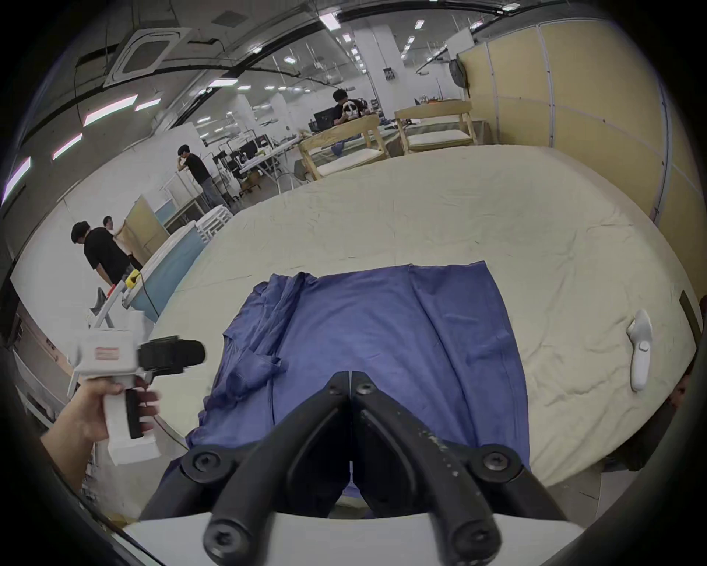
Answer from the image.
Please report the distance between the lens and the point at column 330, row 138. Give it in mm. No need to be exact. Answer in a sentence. Its depth is about 988 mm.
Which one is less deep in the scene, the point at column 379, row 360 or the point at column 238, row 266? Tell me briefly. The point at column 379, row 360, it seems.
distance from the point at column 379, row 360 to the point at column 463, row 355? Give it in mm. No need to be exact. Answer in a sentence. It's about 118 mm.
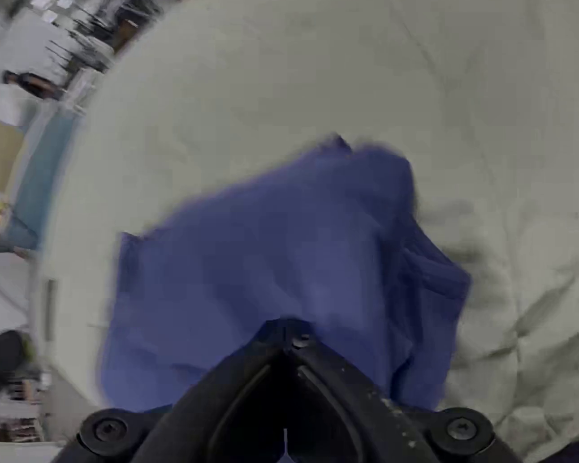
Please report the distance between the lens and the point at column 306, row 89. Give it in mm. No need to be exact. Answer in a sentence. Its depth is about 189 mm.
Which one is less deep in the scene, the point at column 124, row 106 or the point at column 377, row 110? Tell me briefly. The point at column 377, row 110, it seems.
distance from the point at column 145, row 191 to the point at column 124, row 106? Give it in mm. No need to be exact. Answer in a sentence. It's about 309 mm.
